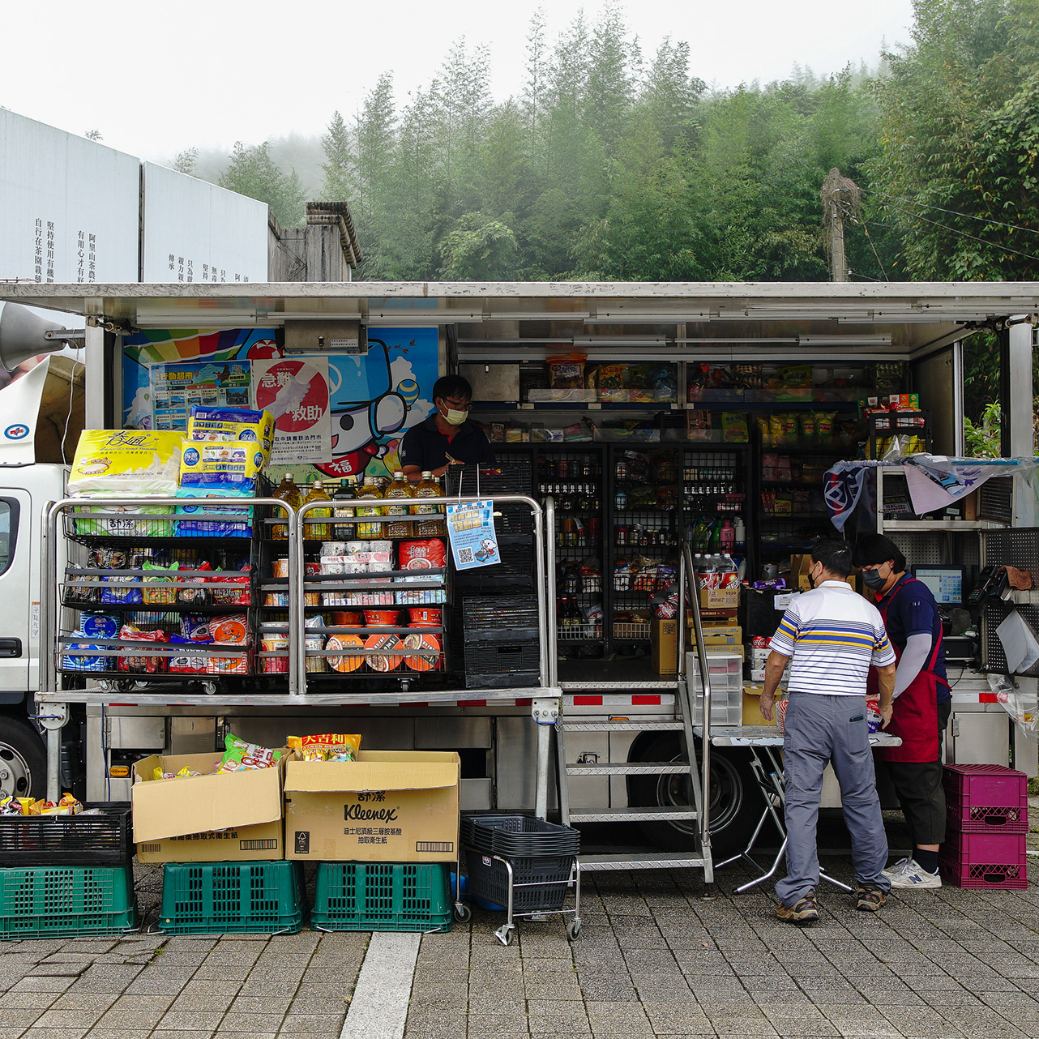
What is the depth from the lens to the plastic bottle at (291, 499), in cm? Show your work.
Edges: (289, 473), (284, 538)
Actual size across the view ≈ 36.0 cm
Size in the image = √((289 - 284)² + (538 - 473)²) = 65 px
Focal length ≈ 1030 px
Distance = focal length · actual size / size in the image = 1030 · 36.0 / 65 = 570.5 cm
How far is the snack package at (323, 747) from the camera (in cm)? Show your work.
Edges: (286, 744), (360, 744)
Actual size across the view ≈ 37.1 cm
Size in the image = 360 - 286 = 74 px
Distance = focal length · actual size / size in the image = 1030 · 37.1 / 74 = 516.4 cm
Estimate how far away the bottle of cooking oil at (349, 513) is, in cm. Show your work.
Edges: (344, 477), (344, 540)
Actual size across the view ≈ 33.0 cm
Size in the image = 540 - 477 = 63 px
Distance = focal length · actual size / size in the image = 1030 · 33.0 / 63 = 539.5 cm
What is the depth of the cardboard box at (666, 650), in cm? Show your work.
Edges: (665, 618), (664, 675)
Actual size across the view ≈ 38.7 cm
Size in the image = √((665 - 664)² + (675 - 618)²) = 57 px
Distance = focal length · actual size / size in the image = 1030 · 38.7 / 57 = 699.3 cm
